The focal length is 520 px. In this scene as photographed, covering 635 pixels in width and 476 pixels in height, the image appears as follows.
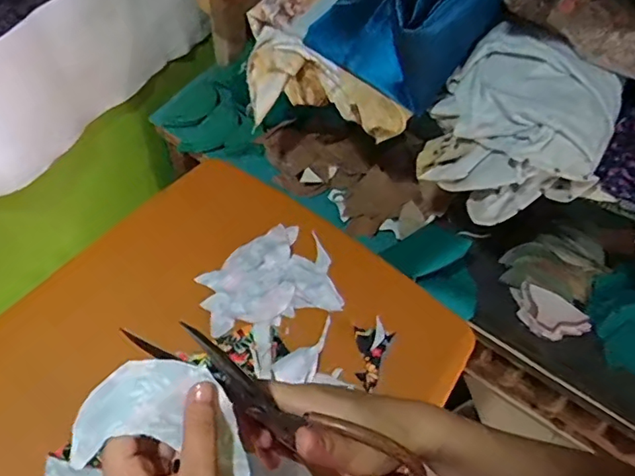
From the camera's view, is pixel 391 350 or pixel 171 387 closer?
pixel 171 387

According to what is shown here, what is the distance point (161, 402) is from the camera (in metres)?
0.285

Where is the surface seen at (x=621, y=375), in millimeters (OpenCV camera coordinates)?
(412, 186, 724)

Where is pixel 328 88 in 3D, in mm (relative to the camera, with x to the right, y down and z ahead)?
(14, -191, 669)

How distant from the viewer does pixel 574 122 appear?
553mm

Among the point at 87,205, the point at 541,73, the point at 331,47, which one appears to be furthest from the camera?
the point at 87,205

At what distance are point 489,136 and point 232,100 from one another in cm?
53.0

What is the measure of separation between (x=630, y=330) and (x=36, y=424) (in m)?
0.922

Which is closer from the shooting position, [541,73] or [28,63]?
[541,73]

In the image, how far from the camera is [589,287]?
2.551ft

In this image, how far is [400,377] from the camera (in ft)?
2.071

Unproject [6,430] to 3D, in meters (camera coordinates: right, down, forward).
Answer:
(-0.494, 0.307, 0.817)

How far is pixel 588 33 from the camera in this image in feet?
1.808

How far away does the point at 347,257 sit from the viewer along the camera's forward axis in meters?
0.704

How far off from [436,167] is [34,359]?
2.358ft

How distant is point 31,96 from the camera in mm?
780

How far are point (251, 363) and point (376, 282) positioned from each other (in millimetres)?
192

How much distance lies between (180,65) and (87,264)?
449 mm

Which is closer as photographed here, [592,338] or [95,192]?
[592,338]

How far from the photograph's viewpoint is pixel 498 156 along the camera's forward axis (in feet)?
1.955

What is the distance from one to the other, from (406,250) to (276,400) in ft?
1.793

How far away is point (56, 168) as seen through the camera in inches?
37.50

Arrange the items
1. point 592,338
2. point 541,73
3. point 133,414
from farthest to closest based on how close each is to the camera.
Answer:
1. point 592,338
2. point 541,73
3. point 133,414
